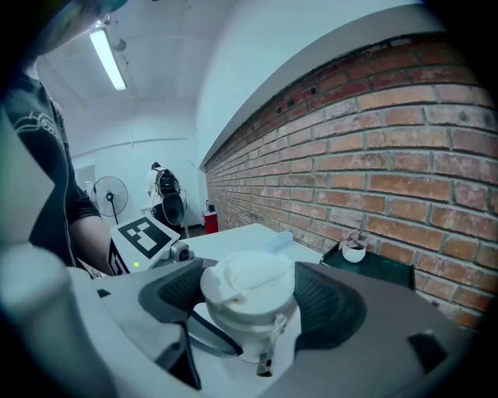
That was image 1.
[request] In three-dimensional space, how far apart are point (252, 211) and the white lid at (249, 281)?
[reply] Approximately 746 millimeters.
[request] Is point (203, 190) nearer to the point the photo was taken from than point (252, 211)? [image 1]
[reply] No
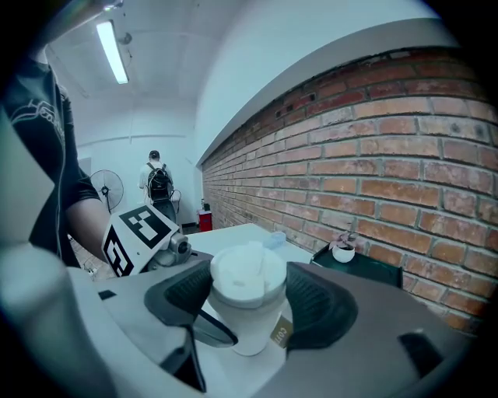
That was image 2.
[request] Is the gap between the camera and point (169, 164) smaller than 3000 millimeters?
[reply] Yes
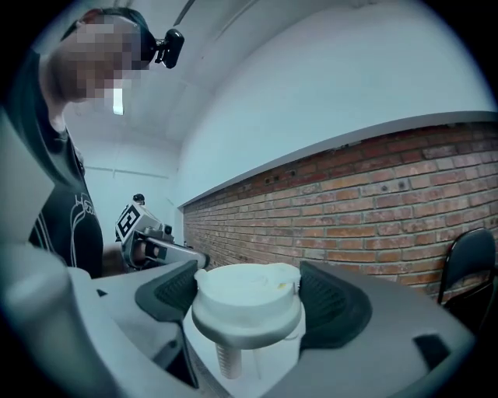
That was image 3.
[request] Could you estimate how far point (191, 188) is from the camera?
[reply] That's 1586 millimeters.
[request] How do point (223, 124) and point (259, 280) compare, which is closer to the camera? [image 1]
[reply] Point (259, 280) is nearer.
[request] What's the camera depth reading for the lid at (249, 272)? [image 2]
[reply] Looks like 88 millimeters.
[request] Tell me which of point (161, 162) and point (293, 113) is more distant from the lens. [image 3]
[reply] Point (161, 162), it's more distant.
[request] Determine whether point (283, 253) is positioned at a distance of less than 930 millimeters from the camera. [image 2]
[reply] Yes
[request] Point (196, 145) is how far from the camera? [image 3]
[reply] Close to 1596 millimeters.
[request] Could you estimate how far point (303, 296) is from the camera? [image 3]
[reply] I'd say 69 millimeters.
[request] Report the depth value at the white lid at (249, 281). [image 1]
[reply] That's 78 millimeters.
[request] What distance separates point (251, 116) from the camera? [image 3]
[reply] I'd estimate 743 millimeters.
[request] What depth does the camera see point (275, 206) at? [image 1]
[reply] Approximately 605 millimeters.
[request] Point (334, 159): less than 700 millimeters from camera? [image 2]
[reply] Yes
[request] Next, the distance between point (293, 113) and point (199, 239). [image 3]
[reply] ~1797 millimeters
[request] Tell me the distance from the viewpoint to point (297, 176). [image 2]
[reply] 456 millimeters.
